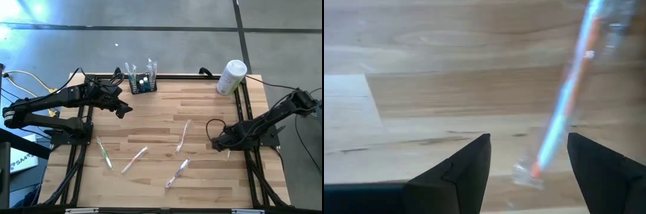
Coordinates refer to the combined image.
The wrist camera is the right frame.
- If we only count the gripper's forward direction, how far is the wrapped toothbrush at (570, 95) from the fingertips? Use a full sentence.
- In the pointing direction, the distance still to close between the jaws and the wrapped toothbrush at (570, 95) is 3.2 cm.
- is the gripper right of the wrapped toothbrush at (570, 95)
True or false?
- False.
